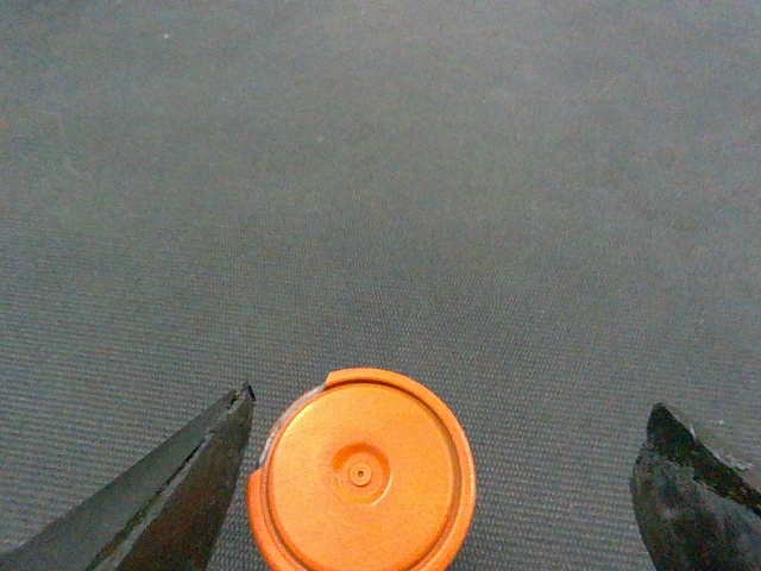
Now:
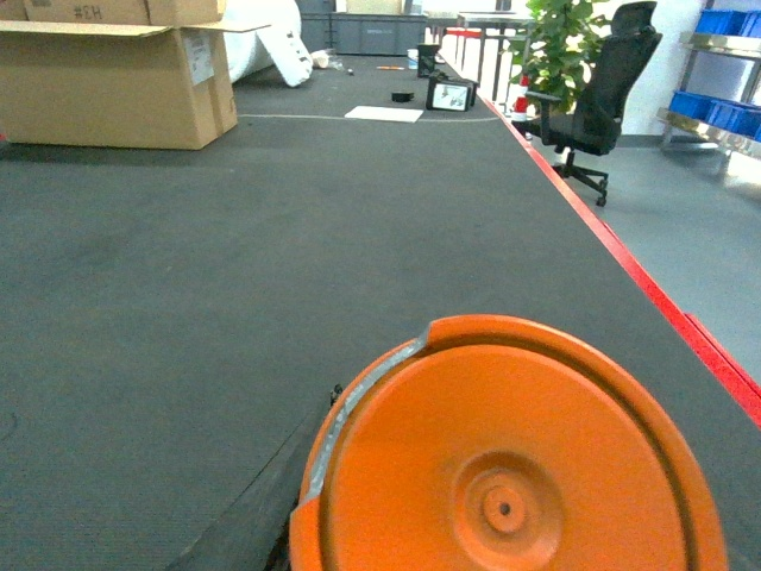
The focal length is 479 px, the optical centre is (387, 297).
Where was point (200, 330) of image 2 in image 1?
[229, 138]
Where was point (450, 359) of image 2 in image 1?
moved
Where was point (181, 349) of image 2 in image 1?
[194, 172]
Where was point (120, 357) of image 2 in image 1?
[87, 180]
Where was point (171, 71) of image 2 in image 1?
out of view
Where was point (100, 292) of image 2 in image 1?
[69, 59]
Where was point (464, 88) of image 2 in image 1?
out of view
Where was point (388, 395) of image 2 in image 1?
moved
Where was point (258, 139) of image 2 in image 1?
out of view
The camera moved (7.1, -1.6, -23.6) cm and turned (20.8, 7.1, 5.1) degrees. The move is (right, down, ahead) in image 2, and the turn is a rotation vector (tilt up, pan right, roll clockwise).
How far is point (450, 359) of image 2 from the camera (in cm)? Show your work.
In image 1: it moved, so can't triangulate
Depth by eye ≈ 7.0 cm
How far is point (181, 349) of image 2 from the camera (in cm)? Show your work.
In image 1: (194, 172)
Lens distortion: small
Without the rotation = (194, 172) rotated by (-20.8, -7.1, -5.1) degrees = (123, 368)
Shift in x = 123 - 181 = -58 px
Pixels from centre = 123 - 387 = -264 px
Depth = (focal length · move right - pixels from centre · move ahead) / shift = (479 · 7.1 - (-264) · (-23.6)) / (-58) = (3400.9 - 6230.4) / (-58) = -2829.5 / (-58) = 48.8 cm
